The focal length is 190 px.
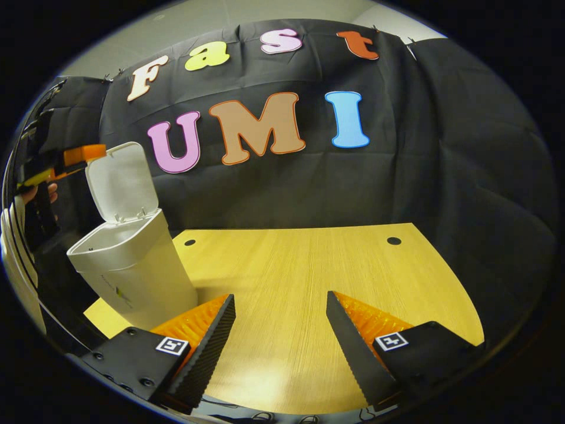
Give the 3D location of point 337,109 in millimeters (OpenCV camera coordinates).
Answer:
(219, -462, 645)

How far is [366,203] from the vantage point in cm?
76.3

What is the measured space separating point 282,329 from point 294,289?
5.39 inches

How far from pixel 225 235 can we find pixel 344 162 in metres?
0.599

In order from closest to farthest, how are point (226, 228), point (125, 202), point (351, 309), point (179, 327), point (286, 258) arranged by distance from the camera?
point (179, 327), point (351, 309), point (125, 202), point (286, 258), point (226, 228)

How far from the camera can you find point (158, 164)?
2.556 ft

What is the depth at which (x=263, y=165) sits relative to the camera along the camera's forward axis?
758 millimetres

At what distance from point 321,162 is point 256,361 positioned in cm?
74.2

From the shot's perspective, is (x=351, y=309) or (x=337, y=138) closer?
(x=351, y=309)

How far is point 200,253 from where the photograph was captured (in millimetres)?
664

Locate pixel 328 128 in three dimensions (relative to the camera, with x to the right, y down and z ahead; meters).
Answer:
(0.181, -0.375, 0.678)

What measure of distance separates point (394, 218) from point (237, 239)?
692 mm

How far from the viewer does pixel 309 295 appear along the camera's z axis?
42.0cm

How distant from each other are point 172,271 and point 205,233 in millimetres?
535

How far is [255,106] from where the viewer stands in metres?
0.672

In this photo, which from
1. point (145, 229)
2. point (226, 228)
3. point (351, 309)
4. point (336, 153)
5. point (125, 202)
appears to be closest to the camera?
point (351, 309)

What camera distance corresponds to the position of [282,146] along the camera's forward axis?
0.725m

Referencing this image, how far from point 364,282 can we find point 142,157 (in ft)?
2.021

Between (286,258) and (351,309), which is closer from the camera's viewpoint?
(351,309)

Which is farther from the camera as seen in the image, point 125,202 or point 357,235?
point 357,235

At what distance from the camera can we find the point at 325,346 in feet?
0.883

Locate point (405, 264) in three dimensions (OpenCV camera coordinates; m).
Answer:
(0.373, 0.165, 0.477)

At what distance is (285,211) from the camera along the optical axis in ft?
2.682
